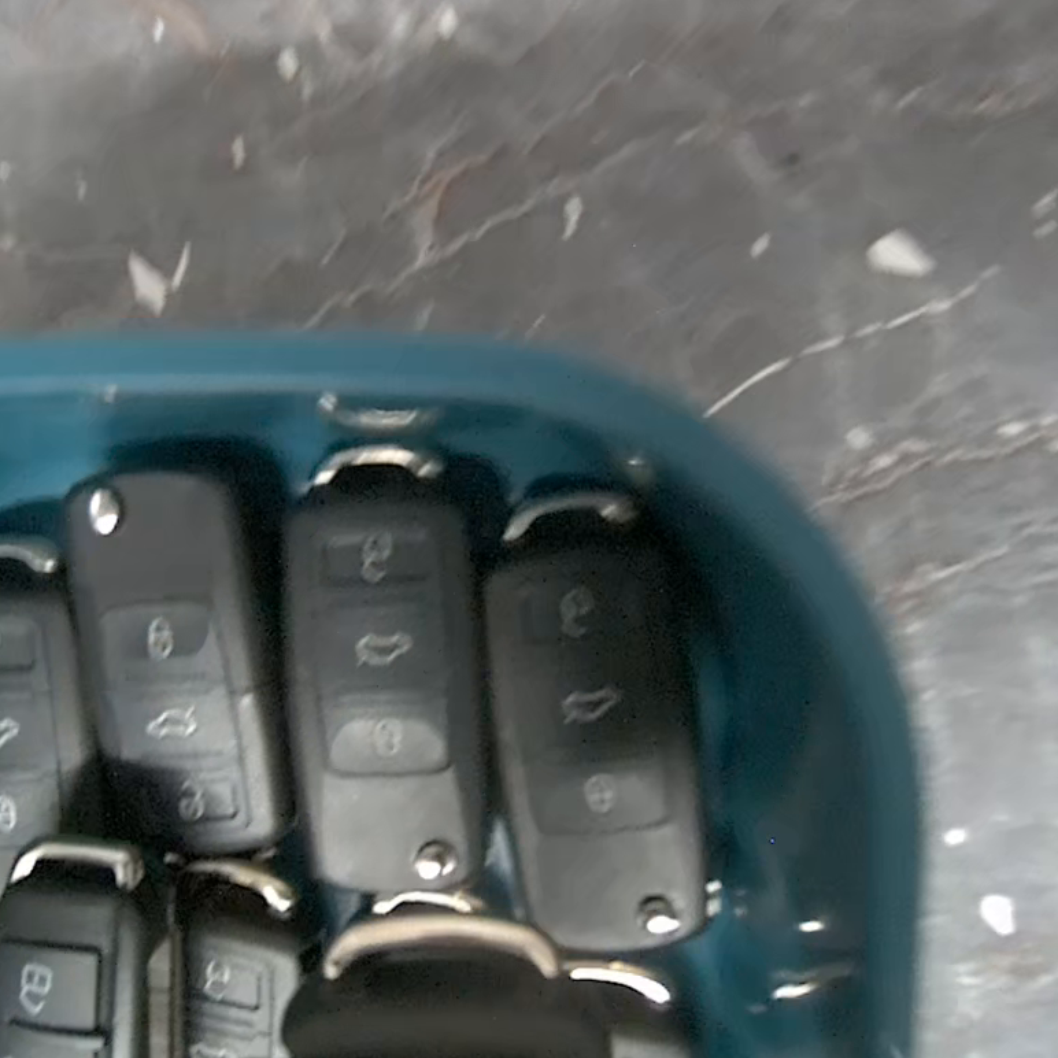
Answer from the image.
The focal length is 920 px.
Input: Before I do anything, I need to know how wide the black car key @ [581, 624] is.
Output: 31 millimeters
